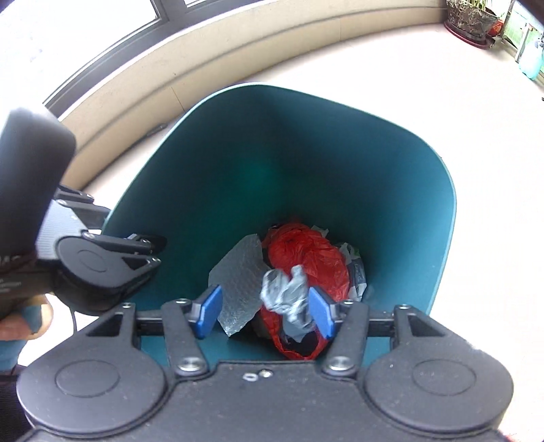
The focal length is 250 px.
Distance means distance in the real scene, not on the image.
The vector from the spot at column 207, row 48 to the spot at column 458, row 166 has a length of 73.4 cm.
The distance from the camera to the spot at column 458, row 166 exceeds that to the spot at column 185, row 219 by 17.0 cm.
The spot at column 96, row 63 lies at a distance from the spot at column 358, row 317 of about 77.5 cm.
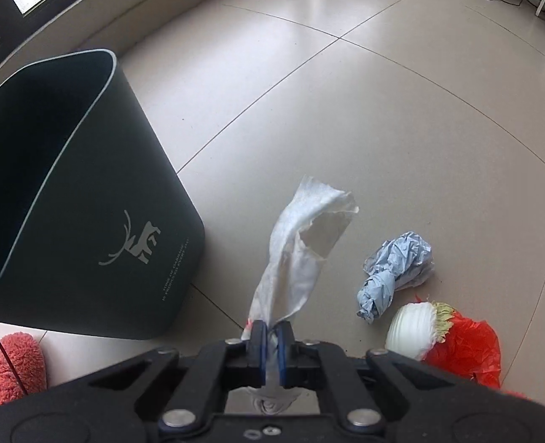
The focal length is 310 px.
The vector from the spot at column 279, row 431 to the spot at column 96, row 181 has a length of 20.6 cm.
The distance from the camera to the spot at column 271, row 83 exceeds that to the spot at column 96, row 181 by 37.0 cm.
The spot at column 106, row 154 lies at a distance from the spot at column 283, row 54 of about 53.8 cm.
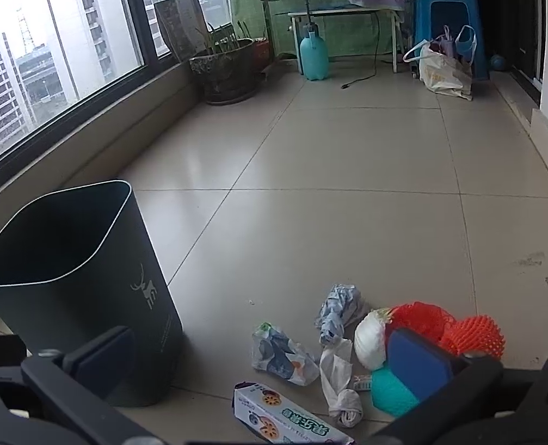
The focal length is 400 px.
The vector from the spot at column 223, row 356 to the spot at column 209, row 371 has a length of 3.5 cm.
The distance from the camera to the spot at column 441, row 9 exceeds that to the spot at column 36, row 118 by 42.3 cm.
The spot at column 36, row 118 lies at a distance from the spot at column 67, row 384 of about 132.6 cm.
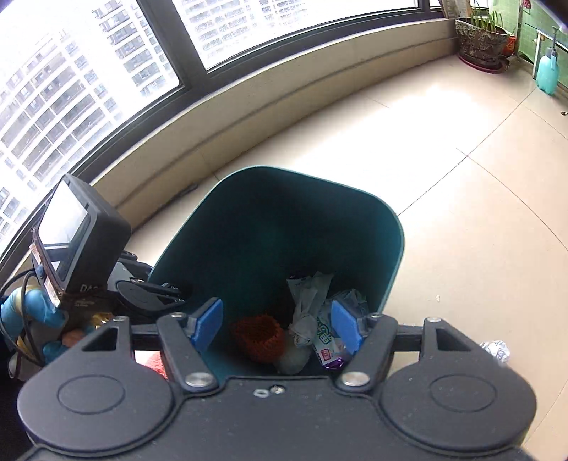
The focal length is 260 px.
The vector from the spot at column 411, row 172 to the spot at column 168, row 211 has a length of 71.1 cm.
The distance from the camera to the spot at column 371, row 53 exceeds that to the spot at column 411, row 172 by 12.8 cm.
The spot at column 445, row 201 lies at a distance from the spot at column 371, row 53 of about 62.2 cm.
